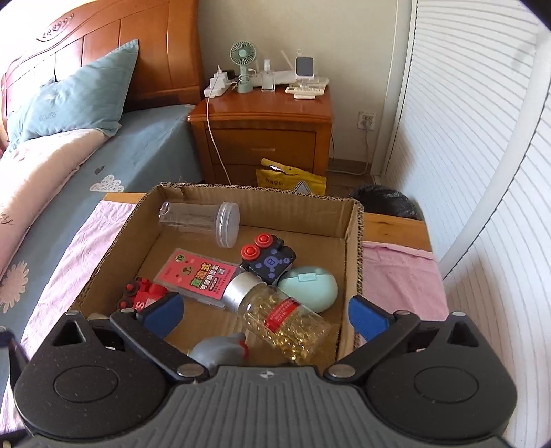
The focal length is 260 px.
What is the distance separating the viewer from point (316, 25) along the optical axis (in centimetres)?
75.7

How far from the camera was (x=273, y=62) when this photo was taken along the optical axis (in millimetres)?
902

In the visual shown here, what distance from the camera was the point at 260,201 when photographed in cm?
29.2

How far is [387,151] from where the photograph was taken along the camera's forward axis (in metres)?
1.12

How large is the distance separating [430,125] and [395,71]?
0.37 m

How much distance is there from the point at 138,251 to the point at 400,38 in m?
1.15

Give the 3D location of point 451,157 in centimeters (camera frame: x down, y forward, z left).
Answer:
(-21.7, 54.8, -50.4)

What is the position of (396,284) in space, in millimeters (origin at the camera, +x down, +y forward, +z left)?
(55, 269, -150)

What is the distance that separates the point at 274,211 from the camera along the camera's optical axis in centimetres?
29.8

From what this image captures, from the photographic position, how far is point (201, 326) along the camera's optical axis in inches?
9.34

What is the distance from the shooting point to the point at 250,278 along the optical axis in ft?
0.73

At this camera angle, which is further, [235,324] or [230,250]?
[230,250]

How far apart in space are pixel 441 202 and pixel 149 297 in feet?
2.44

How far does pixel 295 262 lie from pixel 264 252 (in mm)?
44

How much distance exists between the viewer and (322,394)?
1.89 inches

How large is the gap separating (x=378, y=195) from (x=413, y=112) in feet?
1.24

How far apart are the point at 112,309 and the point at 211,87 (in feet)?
2.87

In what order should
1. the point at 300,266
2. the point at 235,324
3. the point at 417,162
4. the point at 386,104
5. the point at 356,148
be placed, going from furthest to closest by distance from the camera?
the point at 356,148 → the point at 386,104 → the point at 417,162 → the point at 300,266 → the point at 235,324

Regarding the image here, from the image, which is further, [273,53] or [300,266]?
[273,53]

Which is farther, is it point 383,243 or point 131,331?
point 383,243

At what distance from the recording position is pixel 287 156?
2.782 feet

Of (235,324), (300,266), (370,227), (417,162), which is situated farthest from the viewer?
(417,162)

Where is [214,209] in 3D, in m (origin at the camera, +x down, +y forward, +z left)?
(-0.031, 0.282, 0.060)
